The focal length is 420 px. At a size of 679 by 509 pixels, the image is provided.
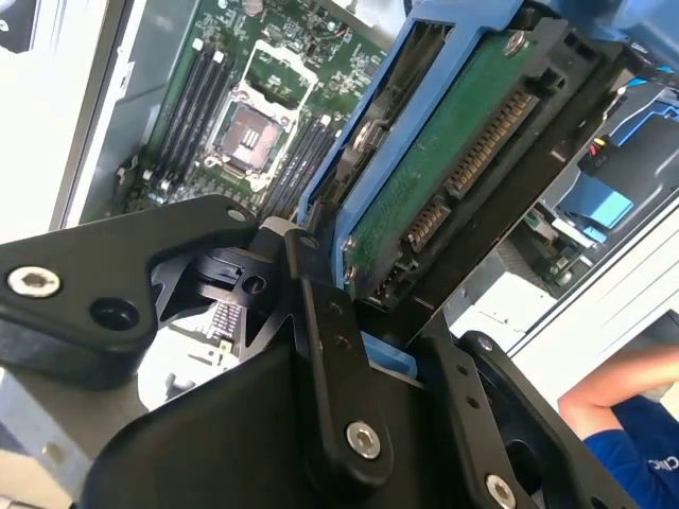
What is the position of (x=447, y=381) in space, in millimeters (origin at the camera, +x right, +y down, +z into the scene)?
(24, 28, 92)

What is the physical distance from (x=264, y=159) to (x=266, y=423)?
422 millimetres

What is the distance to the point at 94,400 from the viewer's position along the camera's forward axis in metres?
0.064

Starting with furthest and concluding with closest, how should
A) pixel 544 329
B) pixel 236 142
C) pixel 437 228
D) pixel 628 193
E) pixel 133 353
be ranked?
1. pixel 236 142
2. pixel 544 329
3. pixel 628 193
4. pixel 437 228
5. pixel 133 353

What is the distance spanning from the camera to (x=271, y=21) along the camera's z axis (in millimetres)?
398

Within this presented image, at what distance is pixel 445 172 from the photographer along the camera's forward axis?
0.096m

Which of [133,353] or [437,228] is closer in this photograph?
[133,353]

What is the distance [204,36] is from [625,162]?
405 mm

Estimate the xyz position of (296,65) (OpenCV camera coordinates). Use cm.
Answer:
(-4.1, -18.6, 41.6)

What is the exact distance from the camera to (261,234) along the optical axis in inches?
4.60

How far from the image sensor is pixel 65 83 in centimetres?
45.7

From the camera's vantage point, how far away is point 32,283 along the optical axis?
6.4 cm

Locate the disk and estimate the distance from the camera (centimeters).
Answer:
(446, 180), 9.6 centimeters

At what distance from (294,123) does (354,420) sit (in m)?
0.413

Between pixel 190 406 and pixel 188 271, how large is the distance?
0.145 ft

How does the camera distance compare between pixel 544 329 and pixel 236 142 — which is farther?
pixel 236 142

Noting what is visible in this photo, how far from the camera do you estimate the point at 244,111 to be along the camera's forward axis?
0.439m

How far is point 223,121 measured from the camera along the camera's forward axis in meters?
0.444
